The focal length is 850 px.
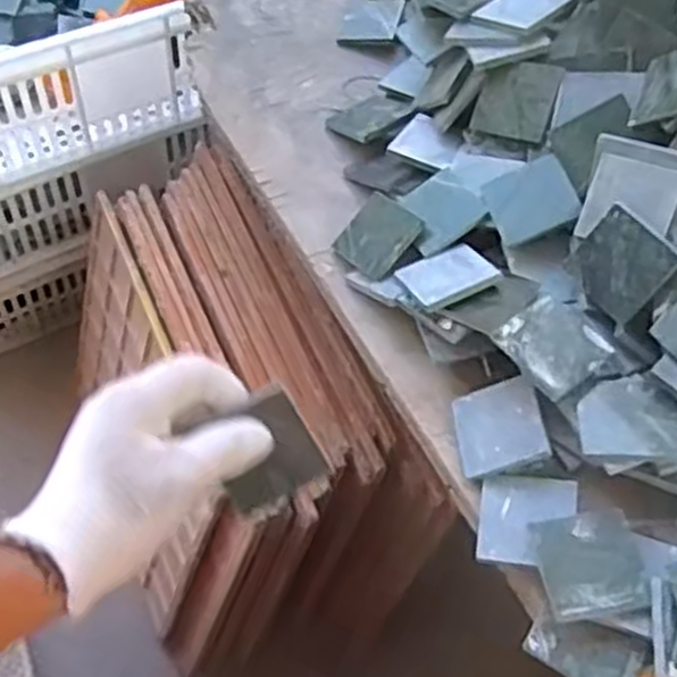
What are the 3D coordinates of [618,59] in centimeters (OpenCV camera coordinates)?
(17.0, -17.1, 52.2)

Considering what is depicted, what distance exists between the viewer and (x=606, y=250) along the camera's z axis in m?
0.49

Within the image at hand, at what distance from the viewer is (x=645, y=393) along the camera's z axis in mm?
472

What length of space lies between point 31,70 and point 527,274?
49.7 cm

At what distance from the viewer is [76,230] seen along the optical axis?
38.67 inches

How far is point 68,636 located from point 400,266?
21.54 inches

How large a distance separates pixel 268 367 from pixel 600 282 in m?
0.29

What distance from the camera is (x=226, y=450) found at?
0.38 metres

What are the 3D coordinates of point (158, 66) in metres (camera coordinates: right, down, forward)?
(-0.183, -0.276, 0.830)

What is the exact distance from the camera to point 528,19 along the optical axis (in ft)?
1.82

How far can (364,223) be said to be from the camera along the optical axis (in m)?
0.58

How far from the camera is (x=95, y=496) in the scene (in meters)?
0.35

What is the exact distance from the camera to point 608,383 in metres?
0.48

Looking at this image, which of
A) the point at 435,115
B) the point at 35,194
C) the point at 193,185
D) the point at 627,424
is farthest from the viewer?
the point at 35,194

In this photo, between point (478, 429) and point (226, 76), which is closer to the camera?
point (478, 429)

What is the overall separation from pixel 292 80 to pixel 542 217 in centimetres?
25.6

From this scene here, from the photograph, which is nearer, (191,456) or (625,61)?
(191,456)

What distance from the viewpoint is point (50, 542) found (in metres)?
0.34

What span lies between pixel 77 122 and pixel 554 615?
65.4cm

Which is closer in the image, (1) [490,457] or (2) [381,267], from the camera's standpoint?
(1) [490,457]

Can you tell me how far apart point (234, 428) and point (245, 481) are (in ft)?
0.10

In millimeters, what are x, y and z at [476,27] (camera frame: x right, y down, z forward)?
(93, -210, 566)

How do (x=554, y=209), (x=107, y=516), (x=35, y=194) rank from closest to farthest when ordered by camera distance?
(x=107, y=516) < (x=554, y=209) < (x=35, y=194)
